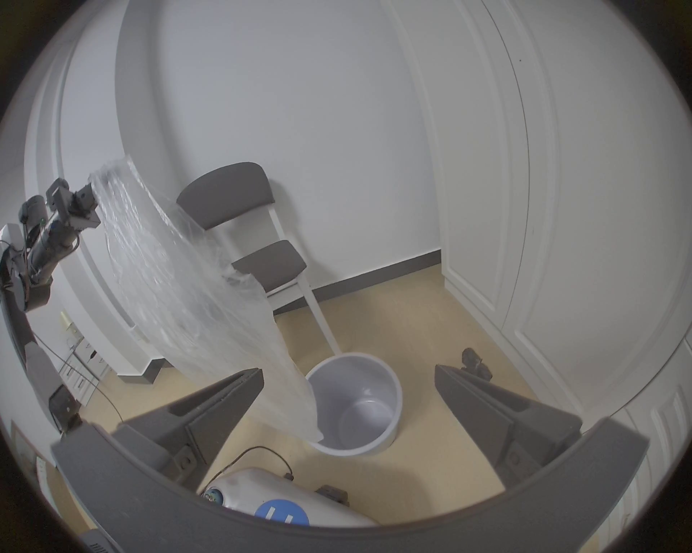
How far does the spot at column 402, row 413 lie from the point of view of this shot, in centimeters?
46.6cm
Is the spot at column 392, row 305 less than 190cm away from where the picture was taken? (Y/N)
Y
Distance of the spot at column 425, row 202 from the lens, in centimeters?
86.0cm
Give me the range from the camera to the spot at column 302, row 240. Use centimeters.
88.4cm
